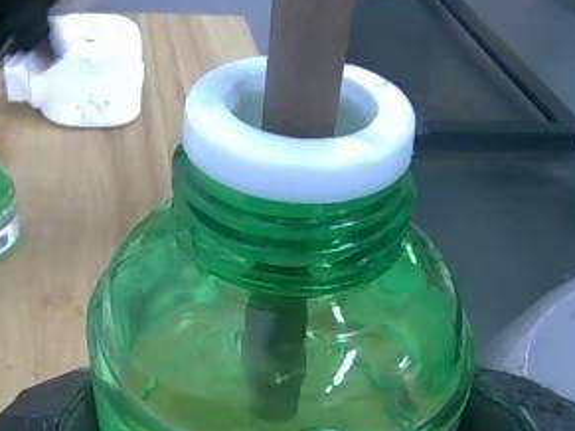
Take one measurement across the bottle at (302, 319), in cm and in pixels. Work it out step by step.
Actual span ≈ 3.9 cm
Opposite edges: (89, 351), (457, 297)
Span in pixels = √((457 - 89)² + (351 - 297)²) = 372 px
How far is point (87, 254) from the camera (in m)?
0.328
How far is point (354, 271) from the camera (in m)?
0.073
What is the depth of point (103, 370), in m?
0.083
